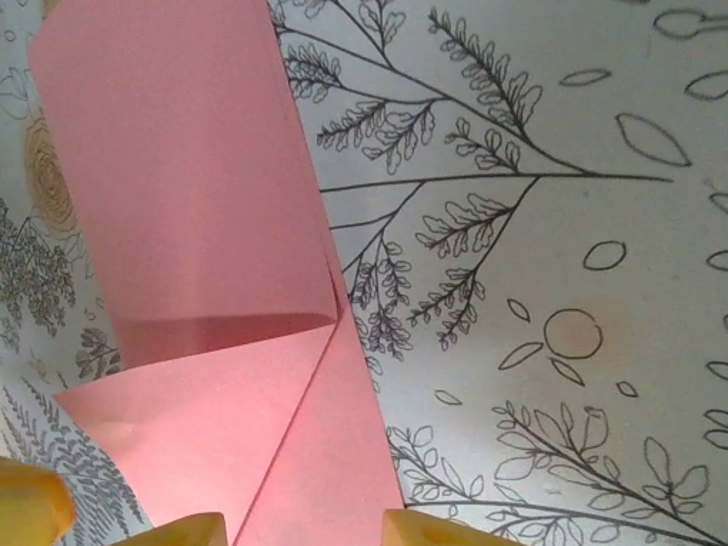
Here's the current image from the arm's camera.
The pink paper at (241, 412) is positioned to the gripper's left.
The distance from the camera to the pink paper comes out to 0.152 metres.
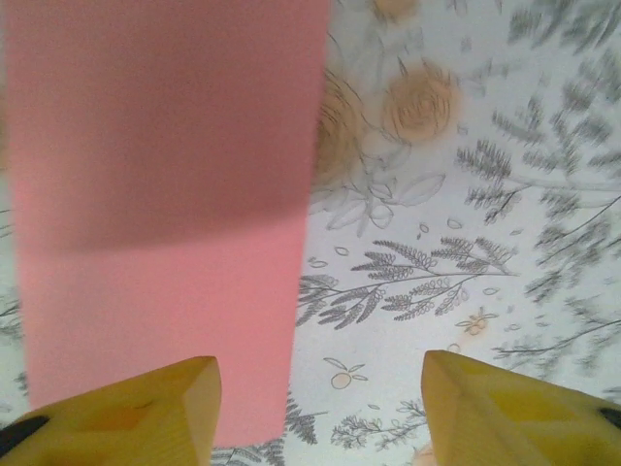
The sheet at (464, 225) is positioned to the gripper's right.
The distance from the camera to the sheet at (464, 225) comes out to 0.155 metres.
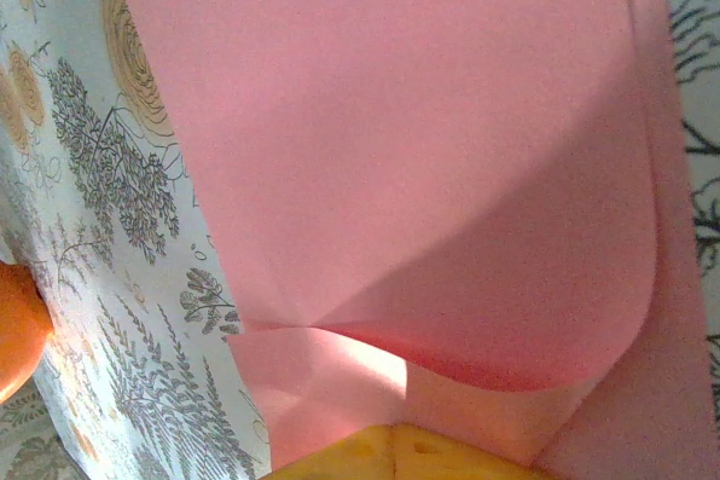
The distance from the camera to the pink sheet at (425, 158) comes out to 0.065 metres.
